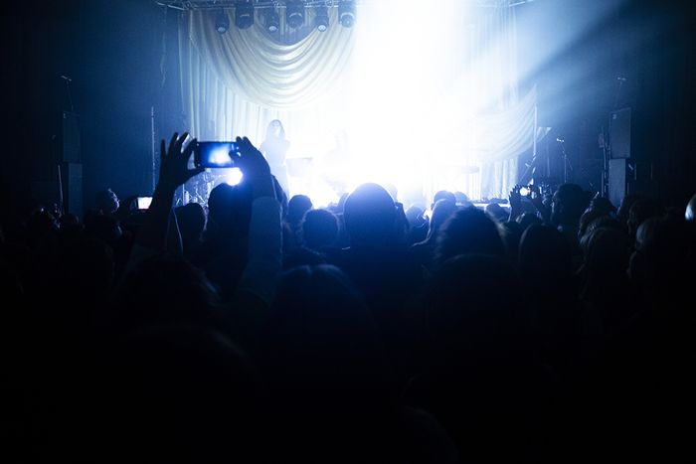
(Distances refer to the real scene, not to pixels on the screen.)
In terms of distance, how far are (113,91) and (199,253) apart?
1073 cm

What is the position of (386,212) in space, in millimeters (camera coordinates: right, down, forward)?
(166, -86, 2750)

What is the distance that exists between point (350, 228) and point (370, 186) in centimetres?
22

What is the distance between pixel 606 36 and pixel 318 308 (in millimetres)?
11399

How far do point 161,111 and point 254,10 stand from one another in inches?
120

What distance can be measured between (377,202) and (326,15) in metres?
11.9

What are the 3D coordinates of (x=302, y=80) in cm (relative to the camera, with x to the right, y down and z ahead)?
(-104, -347, 1459)

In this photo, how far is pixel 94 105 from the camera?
12117 mm

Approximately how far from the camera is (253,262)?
7.64ft

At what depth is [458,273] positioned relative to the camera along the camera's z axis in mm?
1670

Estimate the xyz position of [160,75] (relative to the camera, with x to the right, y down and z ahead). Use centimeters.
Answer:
(-417, -350, 1414)

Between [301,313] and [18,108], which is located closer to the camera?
[301,313]

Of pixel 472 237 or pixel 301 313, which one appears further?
pixel 472 237

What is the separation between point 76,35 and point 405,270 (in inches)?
419

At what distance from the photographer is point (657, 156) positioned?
365 inches

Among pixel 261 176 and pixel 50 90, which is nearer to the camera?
pixel 261 176

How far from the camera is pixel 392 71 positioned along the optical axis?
48.3ft

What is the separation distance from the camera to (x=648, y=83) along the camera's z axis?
9633 mm

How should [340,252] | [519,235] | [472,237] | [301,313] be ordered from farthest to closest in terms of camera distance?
[519,235]
[340,252]
[472,237]
[301,313]

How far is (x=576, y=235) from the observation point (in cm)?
482

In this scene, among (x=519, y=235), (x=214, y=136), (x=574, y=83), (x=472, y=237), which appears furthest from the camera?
(x=214, y=136)

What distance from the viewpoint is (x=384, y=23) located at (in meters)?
14.3

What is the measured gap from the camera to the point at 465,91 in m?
14.5
